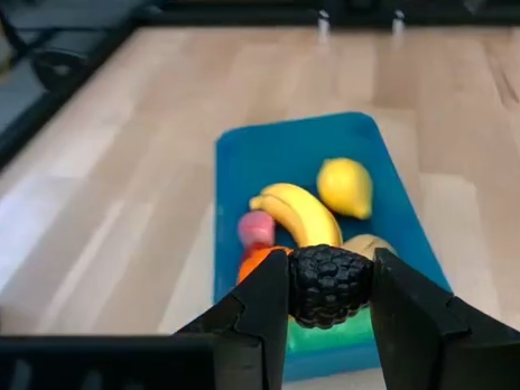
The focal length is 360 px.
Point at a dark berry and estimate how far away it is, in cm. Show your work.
Pixel: (328, 285)
Endpoints: (331, 247), (331, 326)
Span in the image = 326 - 247 = 79 px
True span ~ 2.1 cm
Depth = focal length * true span / span in the image = 360 * 2.1 / 79 = 9.6 cm
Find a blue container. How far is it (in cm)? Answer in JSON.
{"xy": [272, 151], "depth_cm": 28.9}
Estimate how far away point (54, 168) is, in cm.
37.9
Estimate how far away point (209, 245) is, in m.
0.30
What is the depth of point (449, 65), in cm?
45.1
